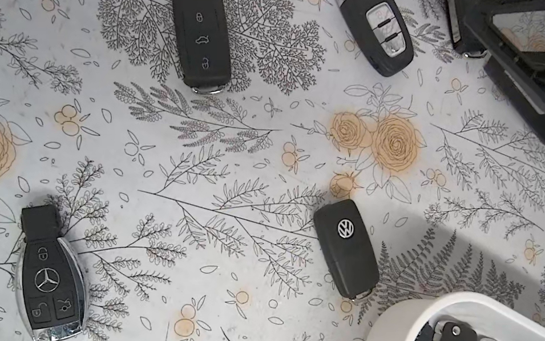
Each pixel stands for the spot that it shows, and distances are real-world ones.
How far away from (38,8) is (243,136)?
144mm

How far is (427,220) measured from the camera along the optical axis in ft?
1.006

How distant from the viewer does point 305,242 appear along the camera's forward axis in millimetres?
275

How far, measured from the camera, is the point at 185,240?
0.253 metres

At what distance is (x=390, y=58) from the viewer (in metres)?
0.305

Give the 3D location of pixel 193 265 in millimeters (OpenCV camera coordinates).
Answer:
(-53, 60, 251)

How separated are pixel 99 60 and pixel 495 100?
314 millimetres

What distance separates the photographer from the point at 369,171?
0.984 feet

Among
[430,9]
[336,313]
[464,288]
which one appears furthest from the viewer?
[430,9]

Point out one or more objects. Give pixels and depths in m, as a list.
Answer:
- star-badged key [48, 276]: 0.213 m
- VW-badged key [346, 249]: 0.265 m

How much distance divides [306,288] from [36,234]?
17.4 cm

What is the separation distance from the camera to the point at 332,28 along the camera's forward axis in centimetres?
31.3

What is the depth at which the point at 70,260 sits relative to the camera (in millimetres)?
220

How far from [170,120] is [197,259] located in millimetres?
88

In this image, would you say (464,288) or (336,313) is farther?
(464,288)

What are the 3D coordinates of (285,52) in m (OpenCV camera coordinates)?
(0.010, -0.077, 0.298)

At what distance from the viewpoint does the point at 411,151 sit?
314 millimetres
